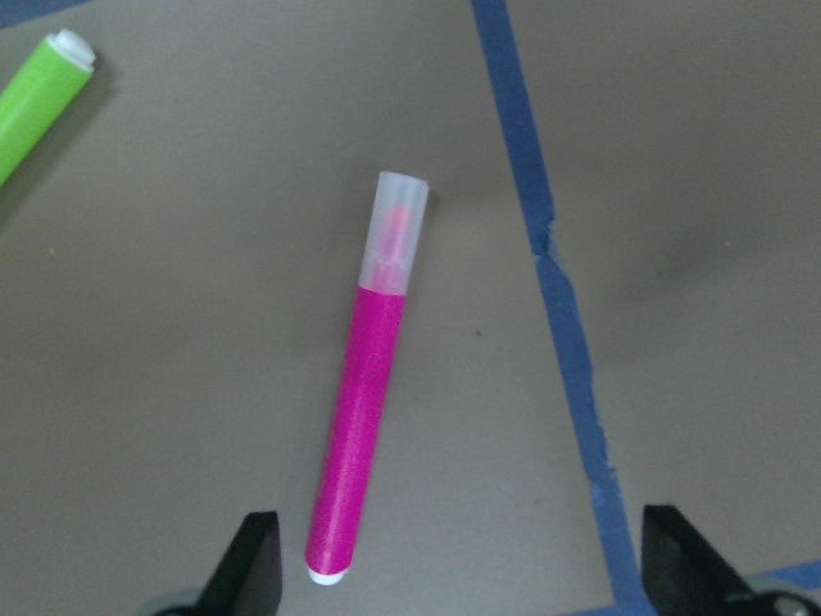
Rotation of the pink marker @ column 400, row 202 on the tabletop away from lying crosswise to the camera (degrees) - 78°
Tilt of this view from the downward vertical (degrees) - 8°
